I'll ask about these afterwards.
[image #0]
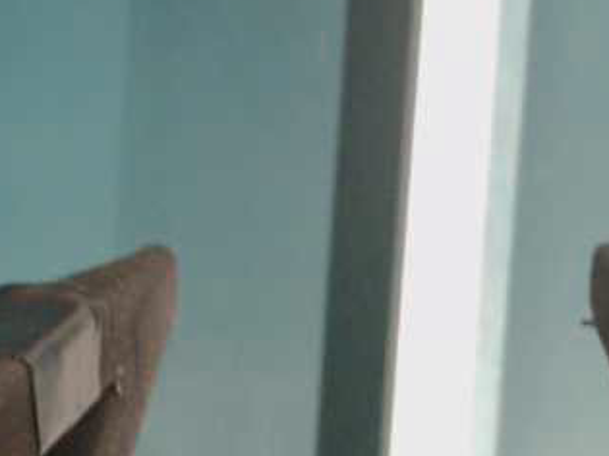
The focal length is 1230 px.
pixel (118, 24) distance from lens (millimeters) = 292
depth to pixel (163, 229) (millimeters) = 300
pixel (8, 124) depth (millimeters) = 293
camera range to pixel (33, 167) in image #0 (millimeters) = 294
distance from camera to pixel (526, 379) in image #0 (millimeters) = 289
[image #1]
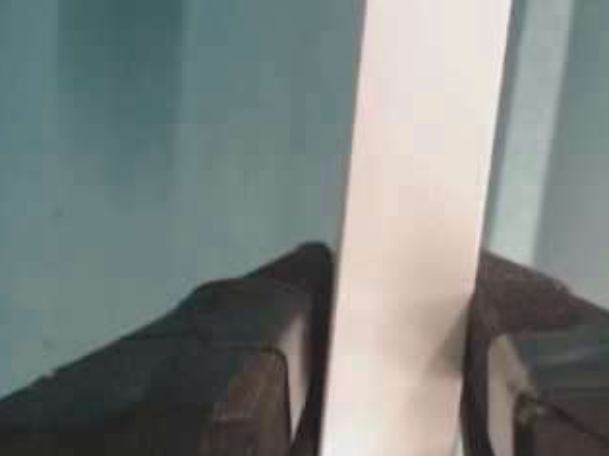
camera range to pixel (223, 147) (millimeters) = 329
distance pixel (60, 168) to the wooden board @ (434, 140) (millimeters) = 219
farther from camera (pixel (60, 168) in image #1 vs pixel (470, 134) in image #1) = pixel (60, 168) in image #1
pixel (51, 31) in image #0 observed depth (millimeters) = 291
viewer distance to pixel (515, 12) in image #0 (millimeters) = 281
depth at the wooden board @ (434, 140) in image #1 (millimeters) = 128
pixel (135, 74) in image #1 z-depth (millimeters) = 327
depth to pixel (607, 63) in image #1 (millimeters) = 308
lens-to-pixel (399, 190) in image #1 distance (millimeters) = 130
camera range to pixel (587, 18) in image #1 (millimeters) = 306
